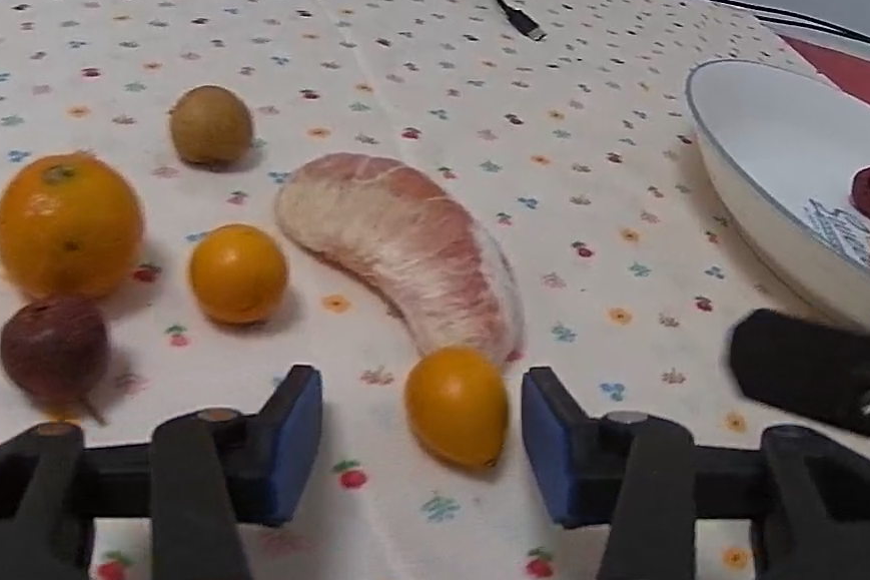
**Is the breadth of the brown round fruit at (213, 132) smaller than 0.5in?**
no

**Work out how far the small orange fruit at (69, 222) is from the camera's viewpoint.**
16.0cm

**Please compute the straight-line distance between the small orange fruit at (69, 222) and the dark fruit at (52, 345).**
3.1cm

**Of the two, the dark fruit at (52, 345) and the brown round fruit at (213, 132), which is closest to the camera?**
the dark fruit

